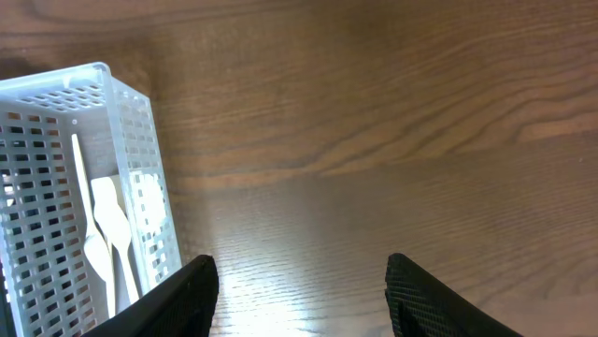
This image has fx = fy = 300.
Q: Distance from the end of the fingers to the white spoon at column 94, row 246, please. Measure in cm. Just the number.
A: 33.3
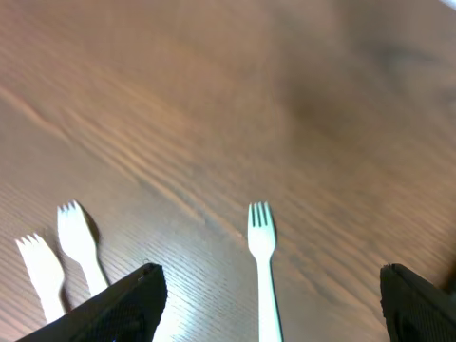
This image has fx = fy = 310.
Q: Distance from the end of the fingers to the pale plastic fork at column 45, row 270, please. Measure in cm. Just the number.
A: 29.0
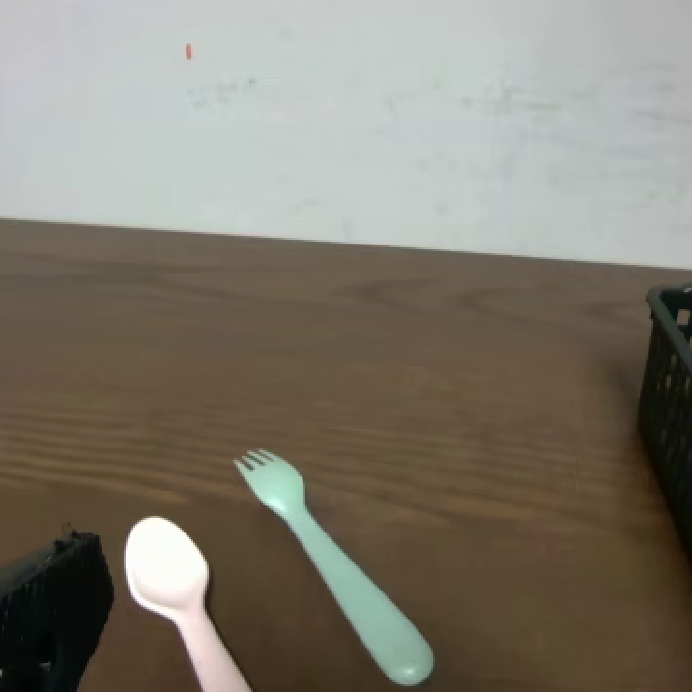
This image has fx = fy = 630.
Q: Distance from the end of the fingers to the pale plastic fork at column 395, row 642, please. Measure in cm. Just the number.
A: 18.5
